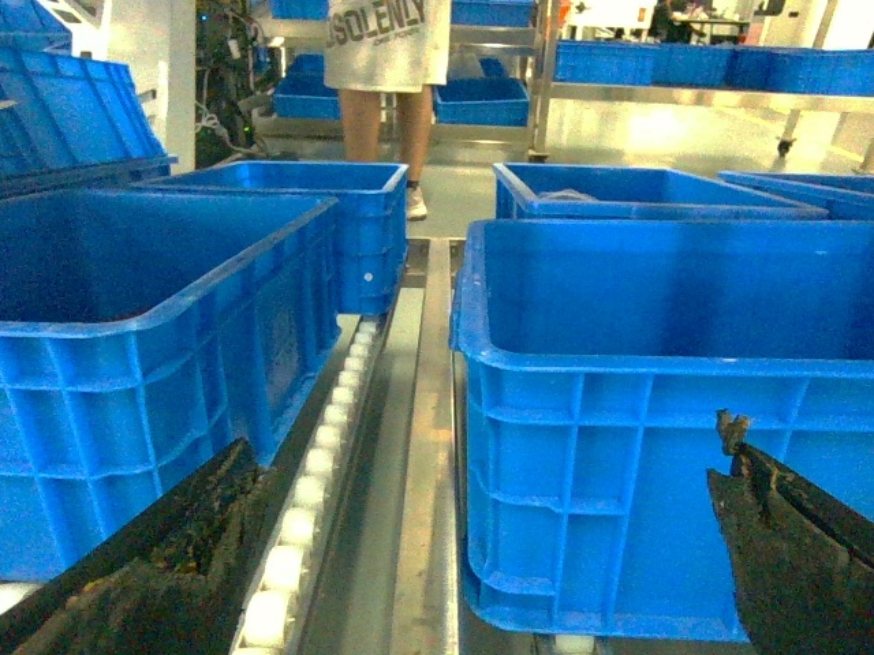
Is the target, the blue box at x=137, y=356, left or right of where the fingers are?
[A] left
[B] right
[A]
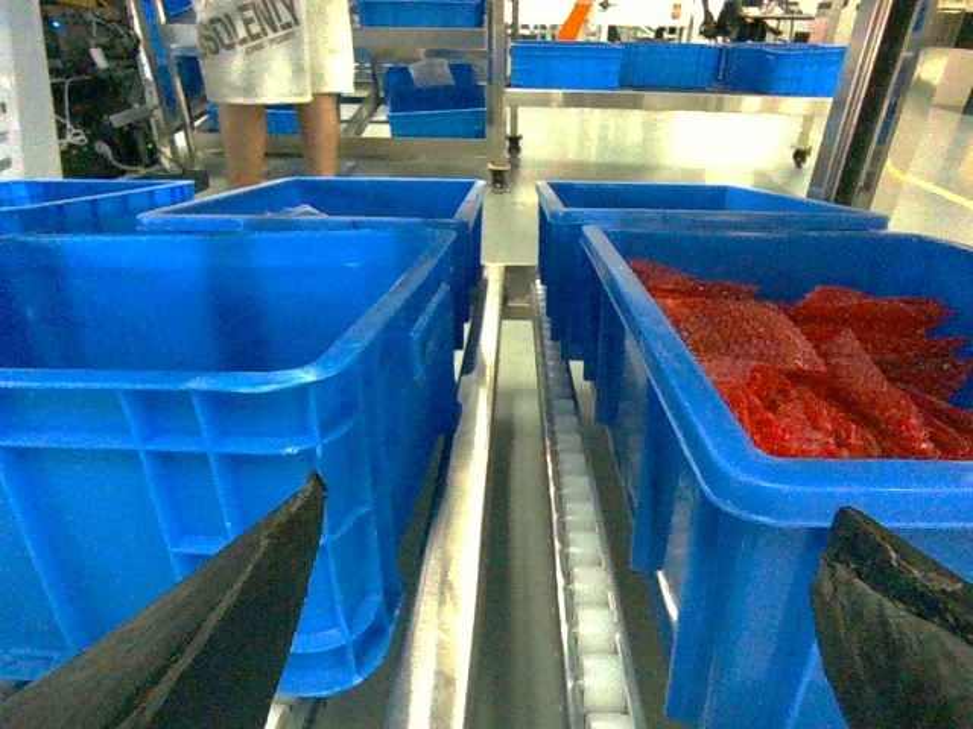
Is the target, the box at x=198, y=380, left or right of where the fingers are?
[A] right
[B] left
[B]
